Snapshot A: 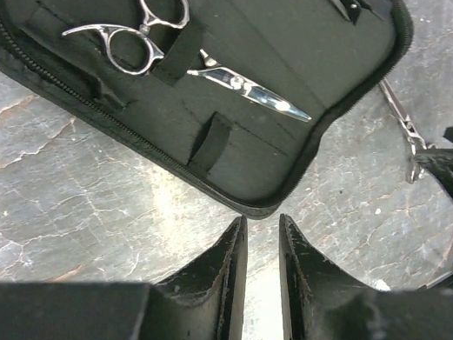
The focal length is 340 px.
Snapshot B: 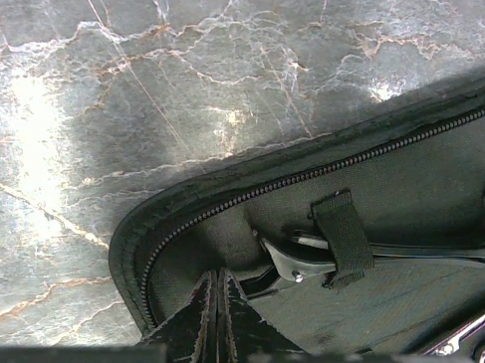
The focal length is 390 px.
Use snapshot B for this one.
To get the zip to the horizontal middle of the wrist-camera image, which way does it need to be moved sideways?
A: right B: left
B: left

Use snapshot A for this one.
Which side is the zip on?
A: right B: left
B: left

